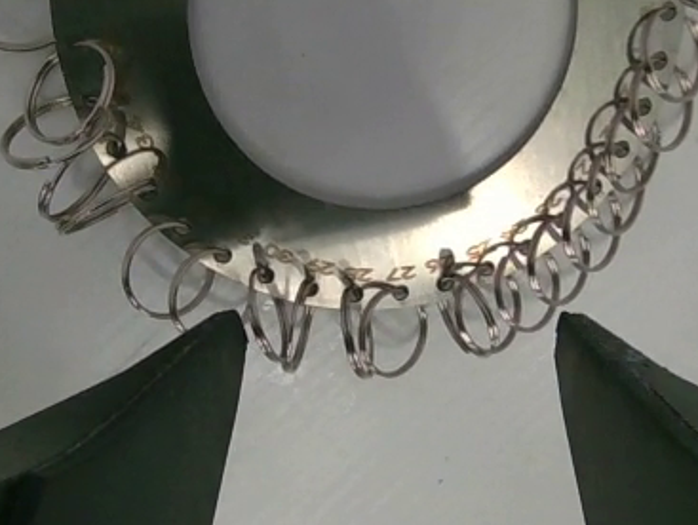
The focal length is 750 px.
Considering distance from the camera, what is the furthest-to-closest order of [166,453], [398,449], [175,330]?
[398,449] → [175,330] → [166,453]

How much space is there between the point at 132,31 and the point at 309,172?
0.049 metres

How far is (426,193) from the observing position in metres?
0.181

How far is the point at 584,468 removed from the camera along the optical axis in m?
0.116

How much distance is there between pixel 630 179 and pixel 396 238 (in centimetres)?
6.2

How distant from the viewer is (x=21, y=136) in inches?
6.49

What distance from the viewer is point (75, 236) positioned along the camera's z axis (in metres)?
0.176

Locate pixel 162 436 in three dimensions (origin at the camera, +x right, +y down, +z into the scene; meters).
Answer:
(-0.024, 0.022, 0.098)

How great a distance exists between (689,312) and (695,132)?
53 millimetres

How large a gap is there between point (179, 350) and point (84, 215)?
0.214 ft

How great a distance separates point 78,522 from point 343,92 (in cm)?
11.5

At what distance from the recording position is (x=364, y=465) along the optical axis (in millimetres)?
213

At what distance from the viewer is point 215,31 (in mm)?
160

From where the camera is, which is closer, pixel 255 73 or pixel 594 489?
pixel 594 489

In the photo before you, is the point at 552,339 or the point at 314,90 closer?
the point at 314,90

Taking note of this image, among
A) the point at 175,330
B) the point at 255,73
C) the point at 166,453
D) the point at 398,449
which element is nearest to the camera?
the point at 166,453

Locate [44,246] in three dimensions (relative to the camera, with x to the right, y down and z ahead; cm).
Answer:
(-6.9, -0.4, 17.6)

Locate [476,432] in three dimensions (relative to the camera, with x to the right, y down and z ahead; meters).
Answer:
(0.037, 0.048, 0.213)

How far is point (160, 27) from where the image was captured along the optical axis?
0.156 metres

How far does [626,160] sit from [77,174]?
0.131 metres

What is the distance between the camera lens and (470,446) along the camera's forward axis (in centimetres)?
21.5

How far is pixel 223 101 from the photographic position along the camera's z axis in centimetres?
16.6

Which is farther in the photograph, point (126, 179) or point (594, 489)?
point (126, 179)
